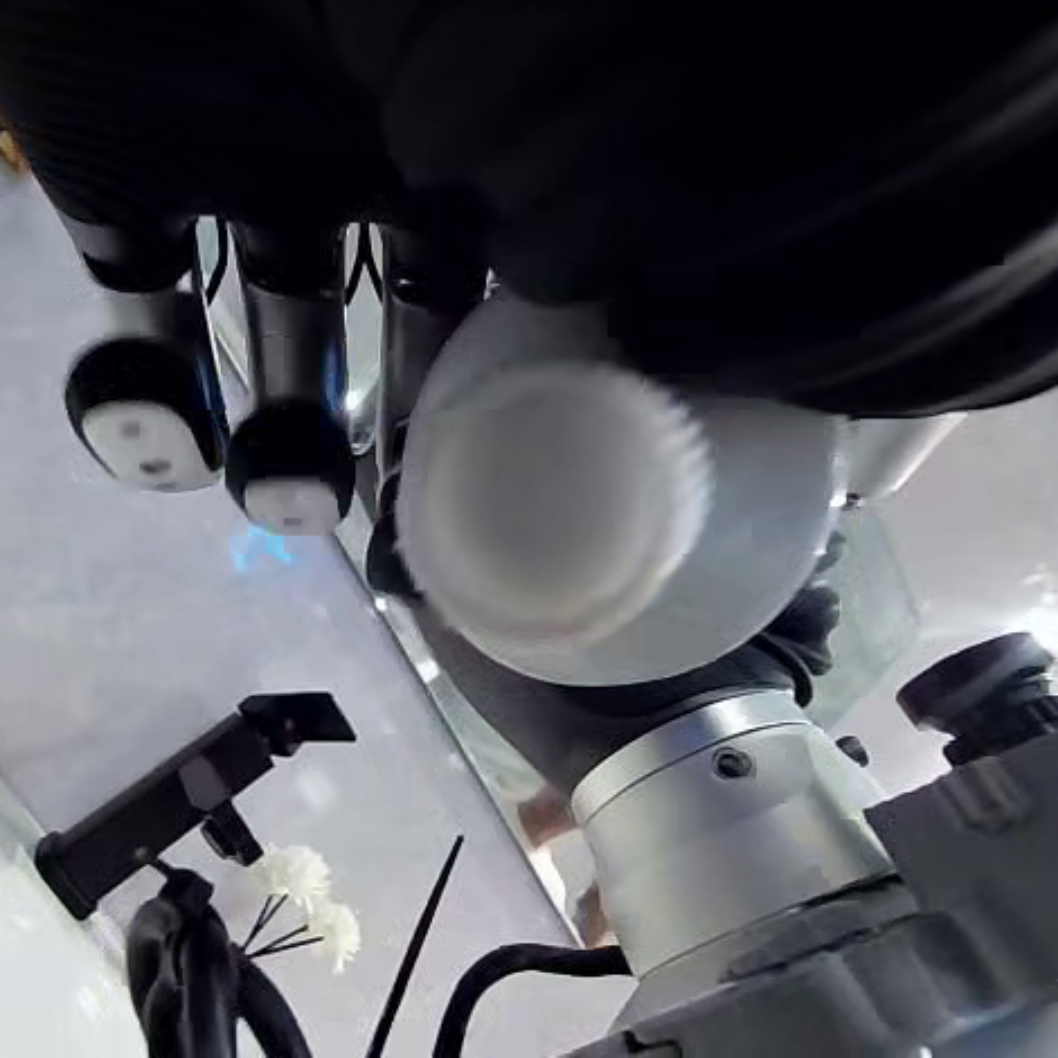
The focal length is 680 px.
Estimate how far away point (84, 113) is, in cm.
6.3
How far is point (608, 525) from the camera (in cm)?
8.4
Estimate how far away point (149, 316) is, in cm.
10.0
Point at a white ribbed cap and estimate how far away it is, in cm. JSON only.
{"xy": [561, 491], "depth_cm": 8.4}
